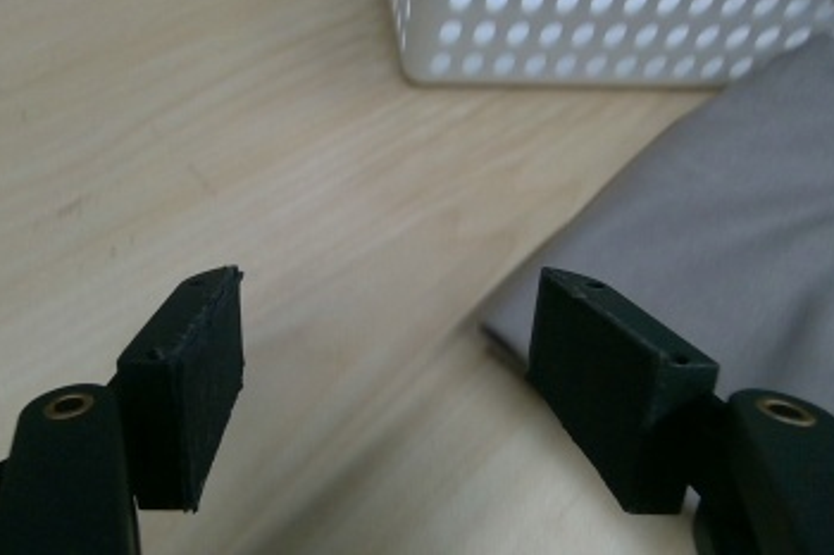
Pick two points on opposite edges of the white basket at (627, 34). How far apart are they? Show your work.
Physical span: about 17.8 cm
Opposite edges: (399, 34), (811, 34)
Span in pixels = 811 - 399 = 412 px
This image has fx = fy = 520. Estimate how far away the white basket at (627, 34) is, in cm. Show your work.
Distance from the camera = focal length * physical span / span in pixels = 520 * 17.8 / 412 = 22.5 cm
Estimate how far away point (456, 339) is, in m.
0.175
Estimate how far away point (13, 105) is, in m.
0.210
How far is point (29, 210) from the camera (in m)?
0.186
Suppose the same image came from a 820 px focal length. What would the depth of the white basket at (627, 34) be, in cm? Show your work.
Distance from the camera = focal length * physical span / span in pixels = 820 * 17.8 / 412 = 35.4 cm
